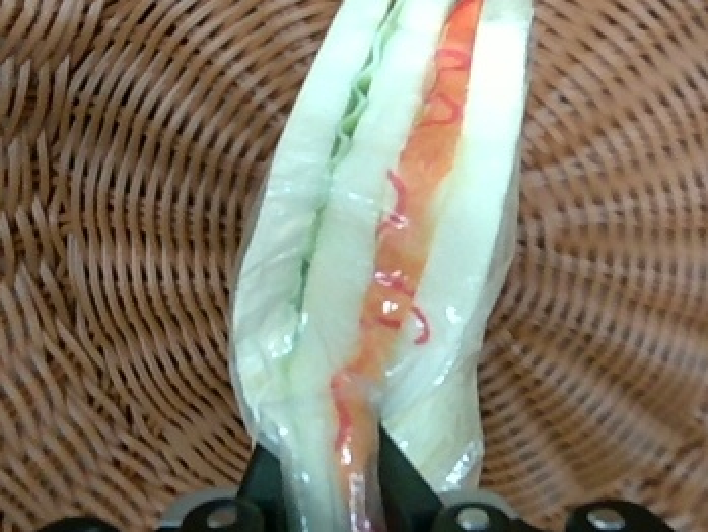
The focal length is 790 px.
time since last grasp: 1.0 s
Input: Along the viewing direction, how far away is the point at <366, 193>? (Unit: millimeters)
Output: 157 mm
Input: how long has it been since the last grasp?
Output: it's been 1.0 s since the last grasp.
Input: What's the 3D distance the sandwich at <394, 315> to the point at <134, 482>? (Unit: millimeters)
Output: 146 mm
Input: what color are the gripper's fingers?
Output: the gripper's fingers are black.
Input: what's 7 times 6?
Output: 42
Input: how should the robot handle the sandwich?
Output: gently, without squeezing it
Input: What's the as-the-crow-flies distance from the point at <128, 457> to the point at <366, 193>? (Unit: millimeters)
Output: 146 mm
Input: How much distance separates the camera from the sandwich at <394, 315>? (Unit: millimeters)
Output: 148 mm
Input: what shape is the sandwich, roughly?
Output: long wedge
